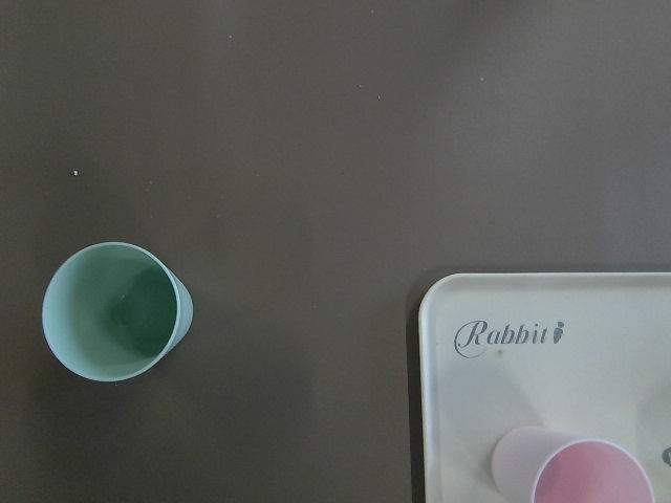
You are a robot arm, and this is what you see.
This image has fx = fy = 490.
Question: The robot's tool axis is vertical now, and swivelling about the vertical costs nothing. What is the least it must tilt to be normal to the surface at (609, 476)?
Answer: around 80 deg

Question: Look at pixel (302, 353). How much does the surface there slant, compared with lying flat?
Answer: around 0 deg

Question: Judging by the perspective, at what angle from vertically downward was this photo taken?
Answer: around 9 deg

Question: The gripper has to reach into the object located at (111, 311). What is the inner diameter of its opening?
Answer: around 72 millimetres

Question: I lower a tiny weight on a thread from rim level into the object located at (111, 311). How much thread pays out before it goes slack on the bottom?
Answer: around 80 millimetres

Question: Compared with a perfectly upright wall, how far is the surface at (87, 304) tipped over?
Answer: around 5 deg

